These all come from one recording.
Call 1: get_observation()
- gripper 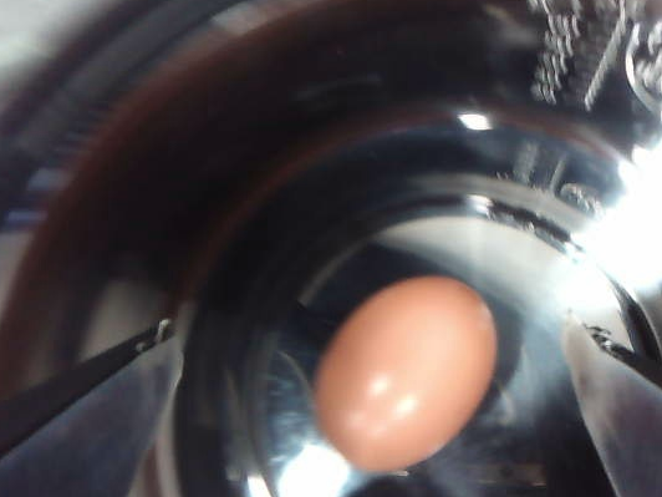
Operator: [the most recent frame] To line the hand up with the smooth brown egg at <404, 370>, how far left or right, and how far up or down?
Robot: right: 0.7 cm; down: 1.1 cm
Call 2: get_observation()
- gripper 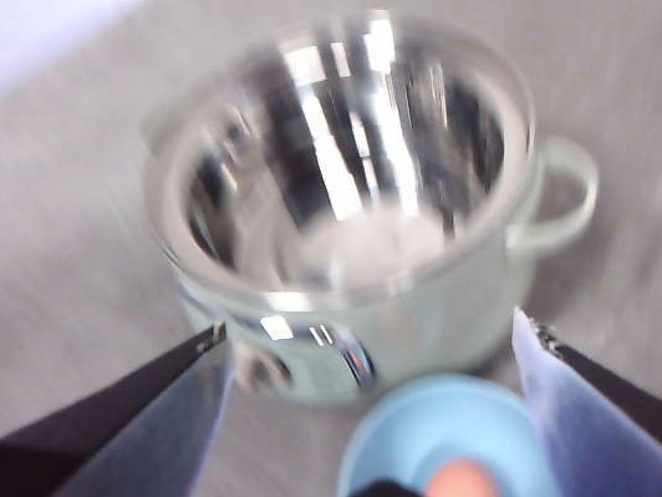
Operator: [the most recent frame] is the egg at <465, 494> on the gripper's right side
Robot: yes
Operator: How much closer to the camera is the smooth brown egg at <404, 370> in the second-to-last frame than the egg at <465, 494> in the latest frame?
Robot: 15.9 cm
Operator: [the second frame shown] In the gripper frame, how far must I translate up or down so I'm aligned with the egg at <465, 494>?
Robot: down: 16.8 cm
